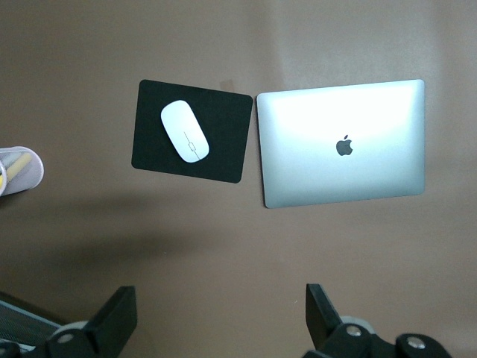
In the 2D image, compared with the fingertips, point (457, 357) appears lower.
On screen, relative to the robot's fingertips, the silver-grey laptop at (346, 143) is higher.
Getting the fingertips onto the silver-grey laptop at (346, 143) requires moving 204 millimetres to the right, 101 millimetres up and 375 millimetres forward.
